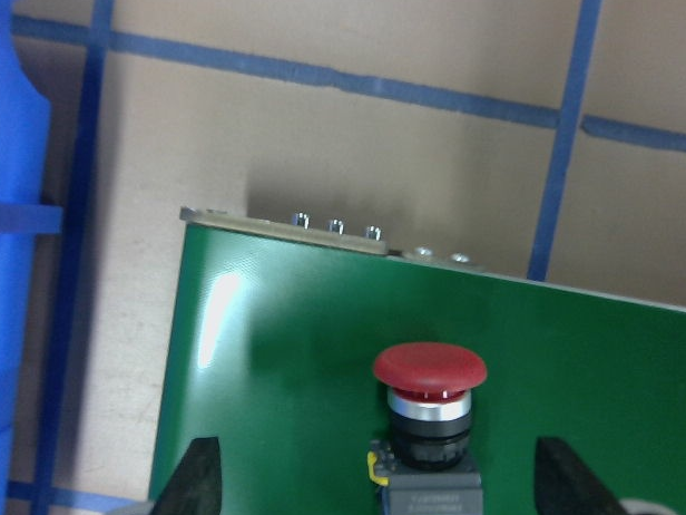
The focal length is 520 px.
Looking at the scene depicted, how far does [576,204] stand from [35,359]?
0.968 ft

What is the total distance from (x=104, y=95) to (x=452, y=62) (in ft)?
0.583

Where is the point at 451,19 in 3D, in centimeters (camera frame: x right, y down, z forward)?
(5.5, -12.0, 26.2)

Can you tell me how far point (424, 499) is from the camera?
0.191 metres

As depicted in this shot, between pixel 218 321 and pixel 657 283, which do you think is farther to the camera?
pixel 657 283

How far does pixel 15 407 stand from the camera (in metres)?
0.272

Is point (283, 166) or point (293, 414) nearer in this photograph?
point (293, 414)

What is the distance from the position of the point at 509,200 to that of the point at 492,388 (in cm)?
10.7

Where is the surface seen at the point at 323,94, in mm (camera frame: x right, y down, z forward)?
(-10, -83, 264)

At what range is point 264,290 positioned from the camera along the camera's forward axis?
0.201 meters

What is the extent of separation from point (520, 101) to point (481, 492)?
186 millimetres

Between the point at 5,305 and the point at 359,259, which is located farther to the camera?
the point at 5,305

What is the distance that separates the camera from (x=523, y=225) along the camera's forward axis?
269 mm

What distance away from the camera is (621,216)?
26.9 cm

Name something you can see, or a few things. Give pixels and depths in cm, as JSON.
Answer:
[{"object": "red-capped button", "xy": [429, 378], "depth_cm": 18.8}]

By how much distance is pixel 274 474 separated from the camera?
0.206 m

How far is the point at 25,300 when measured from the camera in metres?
0.261

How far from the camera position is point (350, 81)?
263 millimetres
